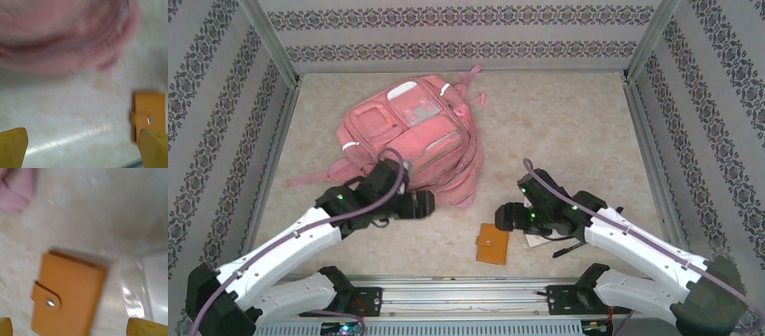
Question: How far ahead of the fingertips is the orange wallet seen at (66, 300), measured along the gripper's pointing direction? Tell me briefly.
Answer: Estimated 71 mm.

